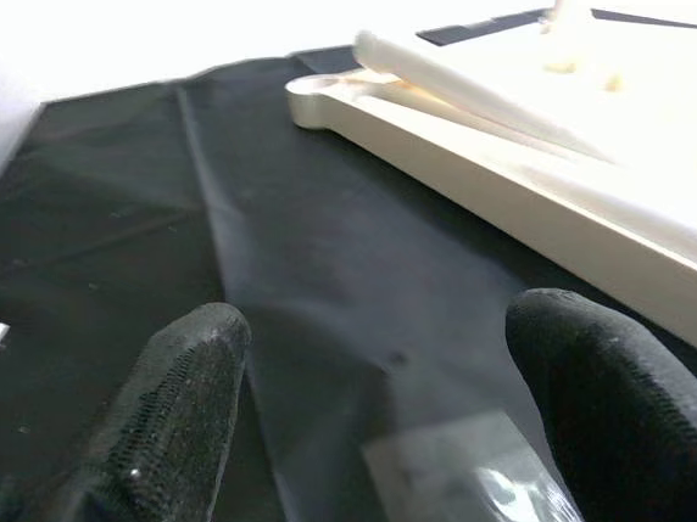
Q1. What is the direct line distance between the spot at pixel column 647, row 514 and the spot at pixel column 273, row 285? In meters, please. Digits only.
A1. 0.231

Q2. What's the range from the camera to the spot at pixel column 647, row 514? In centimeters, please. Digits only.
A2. 6.3

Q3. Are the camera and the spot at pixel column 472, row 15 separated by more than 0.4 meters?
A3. yes

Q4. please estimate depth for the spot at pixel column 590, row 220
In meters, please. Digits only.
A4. 0.247

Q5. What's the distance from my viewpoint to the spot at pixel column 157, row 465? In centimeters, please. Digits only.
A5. 6.1

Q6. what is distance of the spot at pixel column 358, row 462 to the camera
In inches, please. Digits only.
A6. 7.2

